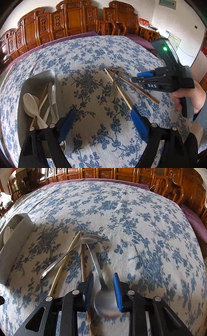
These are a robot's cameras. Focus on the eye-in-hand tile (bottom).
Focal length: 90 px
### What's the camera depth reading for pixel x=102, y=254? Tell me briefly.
Measured from the camera, pixel x=102, y=254 is 15.6 cm away.

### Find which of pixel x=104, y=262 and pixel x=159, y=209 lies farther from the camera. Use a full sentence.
Between pixel x=104, y=262 and pixel x=159, y=209, the one lying at greater depth is pixel x=159, y=209.

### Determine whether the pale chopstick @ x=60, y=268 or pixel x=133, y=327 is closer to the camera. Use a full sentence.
Of the two, the pale chopstick @ x=60, y=268 and pixel x=133, y=327, the one nearest the camera is pixel x=133, y=327.

